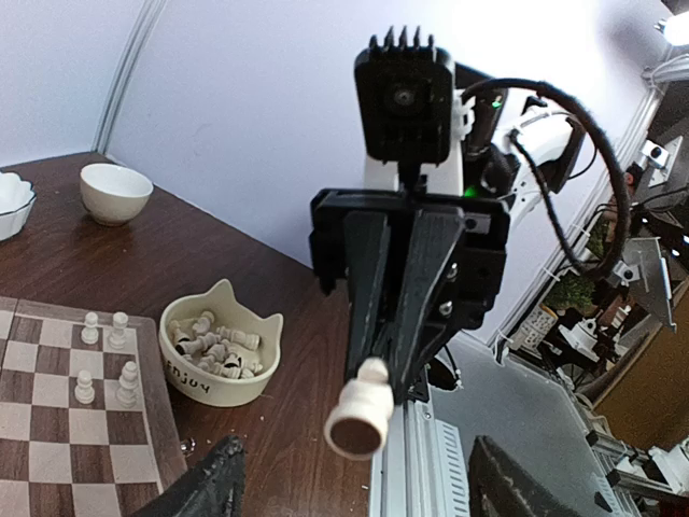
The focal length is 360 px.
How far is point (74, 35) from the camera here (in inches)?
16.80

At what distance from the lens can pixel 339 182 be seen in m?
0.678

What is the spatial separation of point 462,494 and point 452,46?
0.707m

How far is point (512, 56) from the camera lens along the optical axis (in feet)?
1.847

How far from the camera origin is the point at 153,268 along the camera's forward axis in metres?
0.430

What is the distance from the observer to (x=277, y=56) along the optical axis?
60.6 centimetres

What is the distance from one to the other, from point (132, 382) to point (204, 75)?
64.3 cm

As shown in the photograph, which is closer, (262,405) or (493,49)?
(262,405)

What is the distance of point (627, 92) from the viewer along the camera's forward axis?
548 mm

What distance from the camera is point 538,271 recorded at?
0.710 m

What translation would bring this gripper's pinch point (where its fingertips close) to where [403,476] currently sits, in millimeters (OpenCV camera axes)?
(50, 165, 245)

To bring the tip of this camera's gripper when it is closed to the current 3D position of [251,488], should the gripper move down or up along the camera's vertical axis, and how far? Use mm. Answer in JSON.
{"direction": "down", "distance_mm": 125}

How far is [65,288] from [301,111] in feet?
1.663

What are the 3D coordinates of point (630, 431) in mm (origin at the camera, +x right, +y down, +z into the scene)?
(1921, 1128, 1853)

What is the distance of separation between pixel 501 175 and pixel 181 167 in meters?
0.661

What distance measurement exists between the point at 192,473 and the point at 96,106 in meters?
0.844

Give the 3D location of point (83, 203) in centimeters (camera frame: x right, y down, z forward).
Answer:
(-38.8, -9.5, 41.5)

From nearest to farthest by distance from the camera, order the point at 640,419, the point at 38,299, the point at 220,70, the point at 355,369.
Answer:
the point at 355,369 < the point at 38,299 < the point at 220,70 < the point at 640,419

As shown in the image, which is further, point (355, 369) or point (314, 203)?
point (314, 203)

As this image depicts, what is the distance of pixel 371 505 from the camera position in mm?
289

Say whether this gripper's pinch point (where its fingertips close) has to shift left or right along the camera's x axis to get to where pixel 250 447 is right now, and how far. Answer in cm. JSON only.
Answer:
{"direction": "left", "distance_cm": 9.4}

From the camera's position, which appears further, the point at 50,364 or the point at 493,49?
the point at 493,49

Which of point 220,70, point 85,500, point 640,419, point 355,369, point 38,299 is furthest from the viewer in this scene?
point 640,419

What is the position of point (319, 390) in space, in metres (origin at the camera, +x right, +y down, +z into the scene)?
(-0.041, 0.140, 0.403)

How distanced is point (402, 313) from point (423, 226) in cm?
4.3

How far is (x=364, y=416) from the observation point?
0.298 ft

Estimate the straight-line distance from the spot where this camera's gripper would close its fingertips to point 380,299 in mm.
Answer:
61
